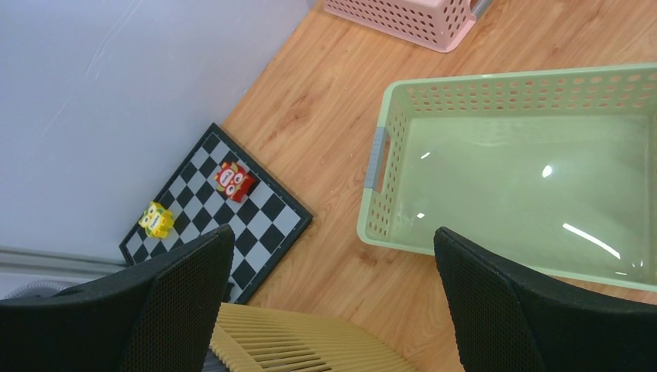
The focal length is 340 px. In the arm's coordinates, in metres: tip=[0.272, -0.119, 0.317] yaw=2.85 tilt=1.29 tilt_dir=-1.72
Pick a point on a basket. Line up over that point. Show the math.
Basket: at (514, 155)
Where the gripper would land: (449, 291)
Offset right in the picture ~ 0.095 m
Offset up in the picture ~ 0.159 m
Picture right, in the arm's axes = (cos(yaw), sin(yaw)) = (cos(2.85), sin(2.85)) = (-0.958, 0.287)
Picture up, in the arm's axes = (-sin(yaw), cos(yaw)) = (-0.287, -0.958)
Move = offset right * picture right + offset up * picture up = 0.095 * (-0.958, 0.287) + 0.159 * (-0.287, -0.958) = (-0.137, -0.125) m
Target = tip + move = (0.272, -0.119) + (-0.137, -0.125) = (0.135, -0.244) m
Distance to move = sqrt((-0.137)**2 + (-0.125)**2) = 0.185 m
Lined up before moving (within 0.02 m)? 0.185 >= 0.02, so no
